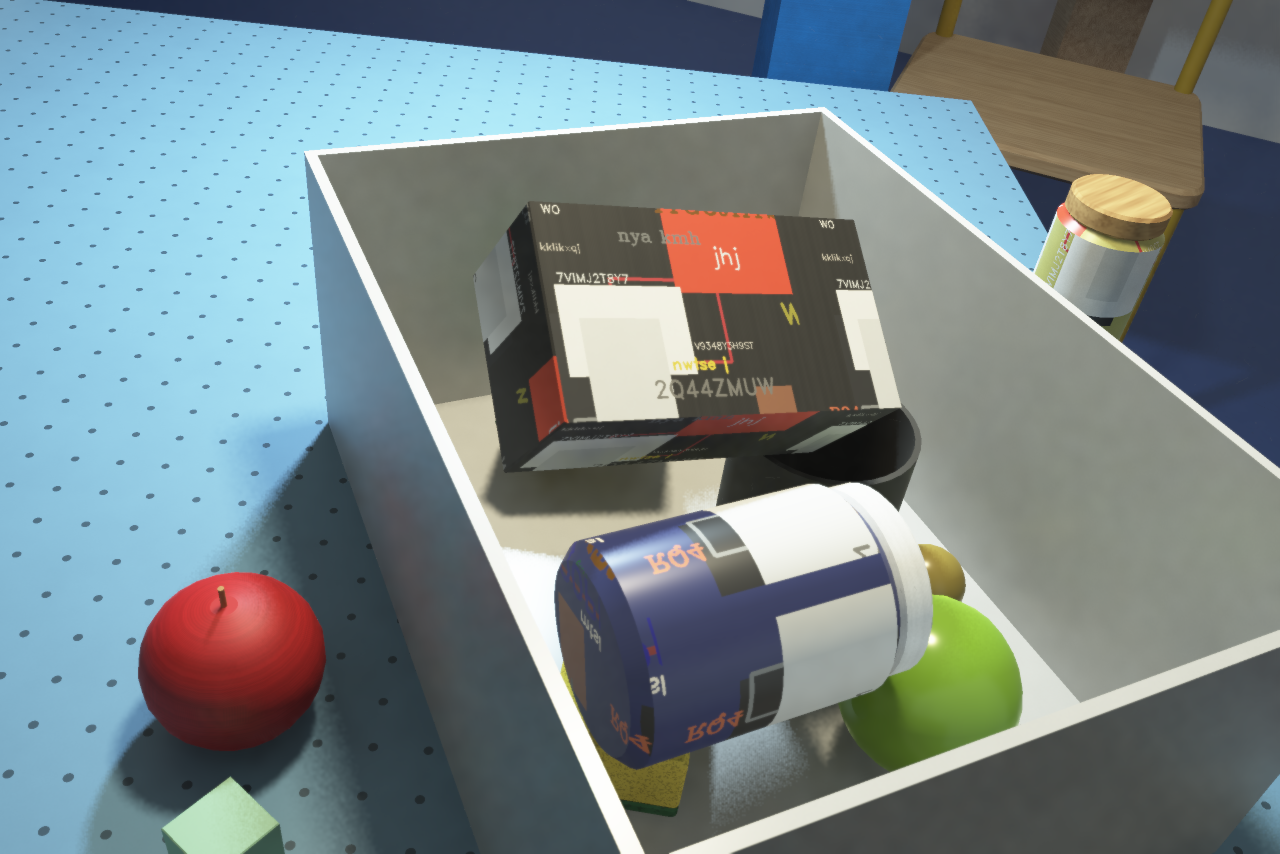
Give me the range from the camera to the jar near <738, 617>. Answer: 371 millimeters
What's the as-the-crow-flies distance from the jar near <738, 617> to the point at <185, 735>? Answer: 233 millimeters
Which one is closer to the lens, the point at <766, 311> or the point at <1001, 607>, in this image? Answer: the point at <766, 311>
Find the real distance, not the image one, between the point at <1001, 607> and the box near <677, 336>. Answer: 269 millimeters
